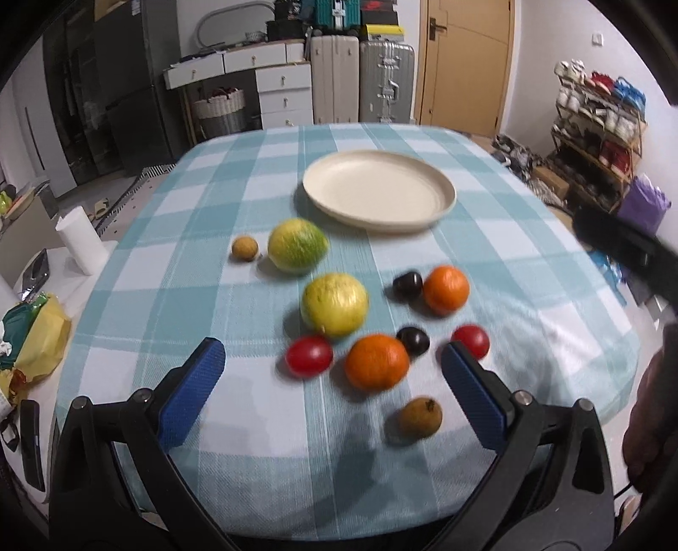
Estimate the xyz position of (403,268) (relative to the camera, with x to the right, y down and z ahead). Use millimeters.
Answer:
(81, 2, 292)

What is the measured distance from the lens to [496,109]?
2158 millimetres

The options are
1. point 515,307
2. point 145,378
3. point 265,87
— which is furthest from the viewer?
point 265,87

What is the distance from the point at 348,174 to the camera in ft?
1.423

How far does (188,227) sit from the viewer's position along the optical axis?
35.5 centimetres

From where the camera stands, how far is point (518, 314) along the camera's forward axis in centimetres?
23.9

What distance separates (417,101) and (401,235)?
2.626 metres

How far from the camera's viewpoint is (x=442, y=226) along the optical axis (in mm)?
346

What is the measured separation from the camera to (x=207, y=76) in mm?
1441

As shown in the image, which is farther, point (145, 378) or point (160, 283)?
point (160, 283)

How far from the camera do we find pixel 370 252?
310mm

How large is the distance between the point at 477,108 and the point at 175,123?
307.8cm

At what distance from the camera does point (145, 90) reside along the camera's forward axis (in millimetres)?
1383

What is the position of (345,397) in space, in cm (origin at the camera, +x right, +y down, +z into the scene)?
(1.1, 10.7, 19.5)

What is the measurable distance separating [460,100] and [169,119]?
286.8cm

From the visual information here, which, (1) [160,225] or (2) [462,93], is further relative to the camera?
(2) [462,93]

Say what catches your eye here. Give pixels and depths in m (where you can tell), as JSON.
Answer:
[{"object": "paper roll", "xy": [80, 240]}, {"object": "cream plate", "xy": [379, 195], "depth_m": 0.391}, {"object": "yellow fruit", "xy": [334, 304], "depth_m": 0.193}, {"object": "teal-checked tablecloth", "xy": [529, 274], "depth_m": 0.279}, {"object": "green-yellow citrus", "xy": [298, 244], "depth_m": 0.250}]

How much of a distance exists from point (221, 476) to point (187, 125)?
2448mm
